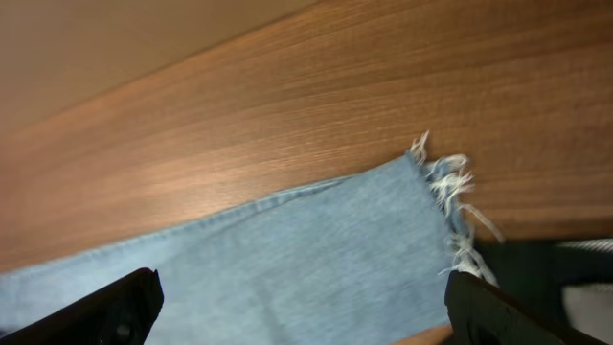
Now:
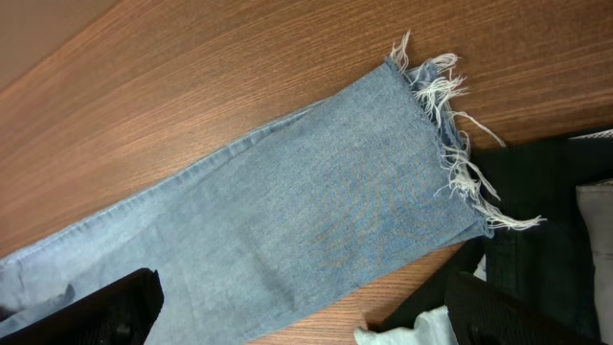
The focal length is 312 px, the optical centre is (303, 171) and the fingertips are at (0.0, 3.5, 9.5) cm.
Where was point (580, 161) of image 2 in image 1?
[566, 265]
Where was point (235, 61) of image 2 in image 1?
[273, 129]
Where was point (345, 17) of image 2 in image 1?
[375, 110]
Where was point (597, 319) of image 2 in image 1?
out of view
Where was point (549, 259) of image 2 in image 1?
out of view
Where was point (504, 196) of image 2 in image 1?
[501, 286]
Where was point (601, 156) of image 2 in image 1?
[582, 262]
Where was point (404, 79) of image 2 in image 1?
[420, 171]
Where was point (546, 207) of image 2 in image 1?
[537, 302]
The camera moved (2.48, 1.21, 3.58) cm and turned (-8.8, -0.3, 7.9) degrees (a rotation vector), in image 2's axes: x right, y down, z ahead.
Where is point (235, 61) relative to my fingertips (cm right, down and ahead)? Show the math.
In image 1: (273, 129)
Lens distortion: small
With the camera's turn undone = (273, 129) rotated by (8.8, 0.3, -7.9) degrees = (265, 84)
Shift in x = 265 − 235 = 30 px
Pixels from centre = 265 − 303 = -38 px
Depth = (focal length × move right − pixels from centre × move ahead) ÷ shift = (312 × 2.48 − (-38) × 3.58) ÷ 30 = (773.76 − (-136.04)) ÷ 30 = 909.8 ÷ 30 = 30.3 cm
Right of the camera = (x − centre x) × depth ÷ focal length = (235 − 303) × 30.3 ÷ 312 = -6.6 cm
Down from the camera = (y − centre y) × depth ÷ focal length = (61 − 171) × 30.3 ÷ 312 = -10.7 cm
Offset = (right, down, depth) − fingertips = (-6.6, -10.7, 30.3) − (0.0, 3.5, 9.5) = (-6.6, -14.2, 20.8) cm
Would the fingertips close on that exact spot? no
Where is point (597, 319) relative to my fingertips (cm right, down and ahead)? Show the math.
In image 1: out of view, so can't triangulate
Depth by eye ≈ 16.9 cm
Right of the camera = (x − centre x) × depth ÷ focal length = (597 − 303) × 16.9 ÷ 312 = 15.9 cm
Down from the camera = (y − centre y) × depth ÷ focal length = (319 − 171) × 16.9 ÷ 312 = 8.0 cm
Offset = (right, down, depth) − fingertips = (15.9, 8.0, 16.9) − (0.0, 3.5, 9.5) = (15.9, 4.5, 7.4) cm
Would the fingertips close on that exact spot? no
